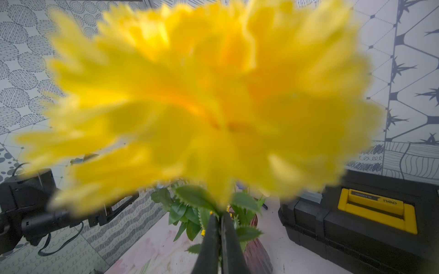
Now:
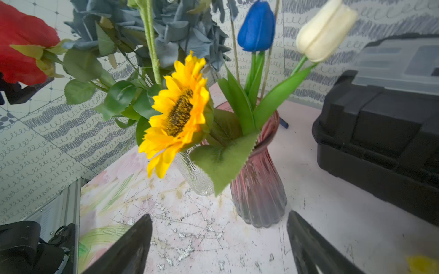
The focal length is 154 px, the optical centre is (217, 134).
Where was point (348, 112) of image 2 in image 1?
[289, 209]
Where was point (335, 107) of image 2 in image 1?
[284, 205]
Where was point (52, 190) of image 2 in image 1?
out of view
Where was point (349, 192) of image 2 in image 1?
[308, 256]
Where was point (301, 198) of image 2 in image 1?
[281, 264]
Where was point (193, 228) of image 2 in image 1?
out of view
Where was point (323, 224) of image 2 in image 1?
out of view
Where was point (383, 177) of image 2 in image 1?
[317, 243]
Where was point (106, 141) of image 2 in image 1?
[123, 230]
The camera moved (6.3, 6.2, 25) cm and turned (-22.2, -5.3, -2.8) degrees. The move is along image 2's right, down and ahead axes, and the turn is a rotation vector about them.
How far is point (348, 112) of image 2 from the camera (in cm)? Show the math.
In image 1: (289, 209)
Lens distortion: small, but non-square pixels can throw off triangulation
Estimated depth ≈ 20.8 cm
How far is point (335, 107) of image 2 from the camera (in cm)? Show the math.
In image 1: (284, 205)
Lens distortion: small
With the camera's turn undone = (284, 205) rotated by (22.2, 5.3, 2.8) degrees = (292, 146)
Shift in x = 292 - 335 = -43 px
Pixels from centre = 292 - 217 = 75 px
Depth = (focal length * move right - pixels from centre * move ahead) / shift = (154 * 6.3 - 75 * 25) / (-43) = (970.2 - 1875) / (-43) = -904.8 / (-43) = 21.0 cm
